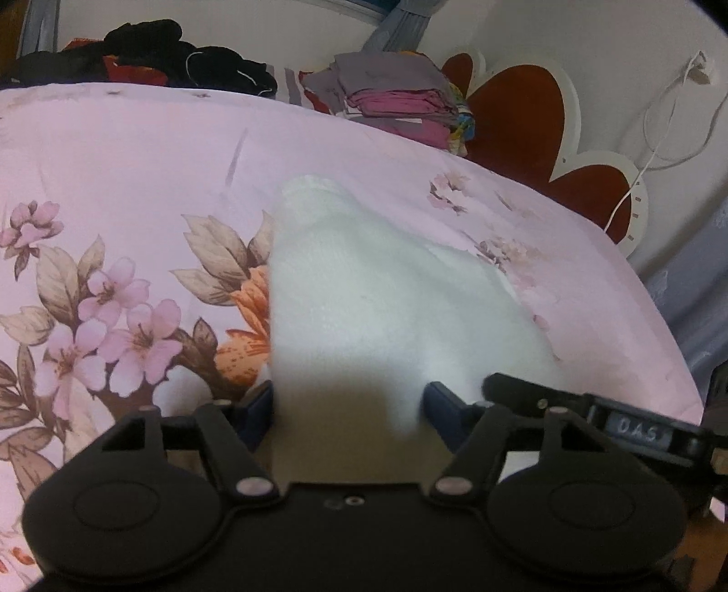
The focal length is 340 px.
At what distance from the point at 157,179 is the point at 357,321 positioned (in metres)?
0.181

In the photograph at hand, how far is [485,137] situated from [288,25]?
1.119m

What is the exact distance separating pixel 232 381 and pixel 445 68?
1978mm

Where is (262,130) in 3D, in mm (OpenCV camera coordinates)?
(-92, -176, 292)

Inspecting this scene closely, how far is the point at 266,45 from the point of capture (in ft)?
4.197

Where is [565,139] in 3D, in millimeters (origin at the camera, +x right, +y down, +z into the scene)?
(752, -610, 931)

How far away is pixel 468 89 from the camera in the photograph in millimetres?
1353

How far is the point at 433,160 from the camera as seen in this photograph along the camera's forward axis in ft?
1.371

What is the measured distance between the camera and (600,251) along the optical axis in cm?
57.6

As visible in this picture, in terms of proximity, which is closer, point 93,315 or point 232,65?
point 93,315

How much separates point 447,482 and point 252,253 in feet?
0.563

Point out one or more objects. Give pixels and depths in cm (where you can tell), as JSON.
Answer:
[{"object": "pink floral bedspread", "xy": [136, 182], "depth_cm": 19.0}, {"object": "white garment", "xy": [364, 296]}]

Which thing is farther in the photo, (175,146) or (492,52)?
(492,52)

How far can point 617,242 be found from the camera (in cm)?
78.7

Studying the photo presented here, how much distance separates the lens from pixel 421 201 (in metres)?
0.337

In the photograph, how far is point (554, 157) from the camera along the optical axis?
38.72 inches

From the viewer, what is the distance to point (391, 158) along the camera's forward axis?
367 mm

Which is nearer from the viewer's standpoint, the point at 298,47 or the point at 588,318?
the point at 588,318
